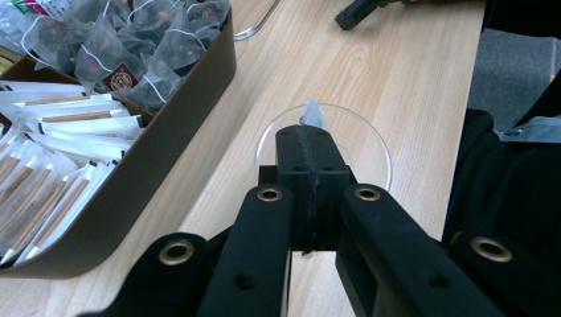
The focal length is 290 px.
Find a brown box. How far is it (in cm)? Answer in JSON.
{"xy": [94, 235], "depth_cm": 17.8}
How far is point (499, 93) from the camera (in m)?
1.146
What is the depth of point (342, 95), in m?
0.281
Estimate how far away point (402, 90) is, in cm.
28.8
